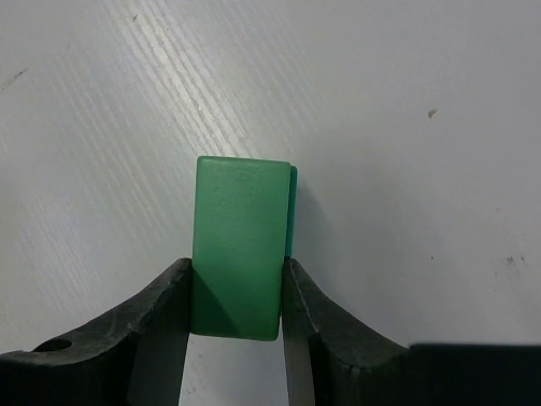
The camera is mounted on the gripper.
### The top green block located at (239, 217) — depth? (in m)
It's 0.135 metres away.

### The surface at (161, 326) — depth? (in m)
It's 0.095 metres away.

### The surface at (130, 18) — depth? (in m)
It's 0.206 metres away.

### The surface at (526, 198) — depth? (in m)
It's 0.208 metres away.

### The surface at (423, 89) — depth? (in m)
It's 0.206 metres away.

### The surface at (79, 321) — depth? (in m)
It's 0.214 metres away.

